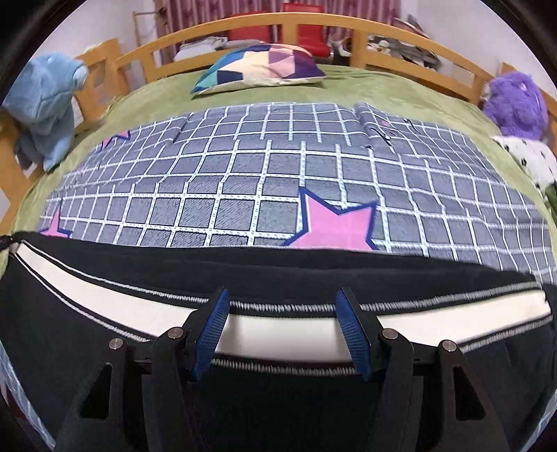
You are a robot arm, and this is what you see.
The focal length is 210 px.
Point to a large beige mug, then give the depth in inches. No large beige mug visible.
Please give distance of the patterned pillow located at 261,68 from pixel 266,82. Approximately 2.0 in.
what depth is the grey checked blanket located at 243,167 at Approximately 9.4 in.
